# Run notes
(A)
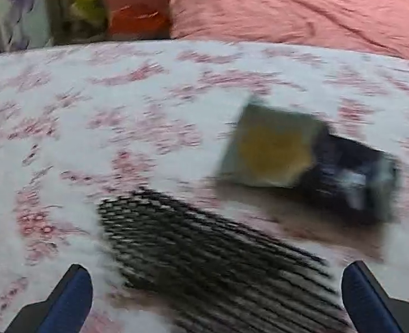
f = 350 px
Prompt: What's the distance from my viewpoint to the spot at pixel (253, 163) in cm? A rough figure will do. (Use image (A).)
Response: 19 centimeters

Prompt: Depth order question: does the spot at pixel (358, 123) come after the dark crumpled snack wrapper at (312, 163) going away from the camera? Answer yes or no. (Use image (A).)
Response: yes

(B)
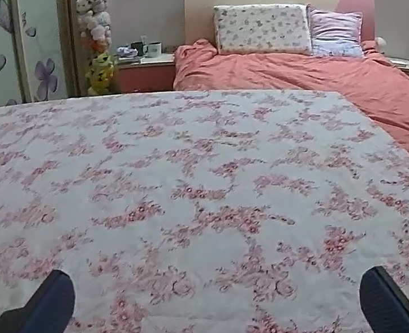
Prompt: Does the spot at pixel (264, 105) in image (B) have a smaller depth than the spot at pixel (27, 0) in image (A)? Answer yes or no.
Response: yes

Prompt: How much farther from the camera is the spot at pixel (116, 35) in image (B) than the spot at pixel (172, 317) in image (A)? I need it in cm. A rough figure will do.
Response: 230 centimeters

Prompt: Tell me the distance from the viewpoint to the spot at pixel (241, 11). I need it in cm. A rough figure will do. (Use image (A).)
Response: 117 centimeters

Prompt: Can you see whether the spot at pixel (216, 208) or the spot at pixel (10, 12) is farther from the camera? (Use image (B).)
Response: the spot at pixel (10, 12)

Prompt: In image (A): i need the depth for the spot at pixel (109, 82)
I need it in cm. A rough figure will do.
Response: 29 centimeters

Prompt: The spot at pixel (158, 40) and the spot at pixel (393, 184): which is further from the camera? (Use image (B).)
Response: the spot at pixel (158, 40)

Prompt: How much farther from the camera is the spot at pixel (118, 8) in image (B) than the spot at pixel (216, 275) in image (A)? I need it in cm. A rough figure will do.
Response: 219 centimeters

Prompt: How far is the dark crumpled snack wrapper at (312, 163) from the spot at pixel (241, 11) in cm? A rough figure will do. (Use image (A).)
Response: 114 centimeters

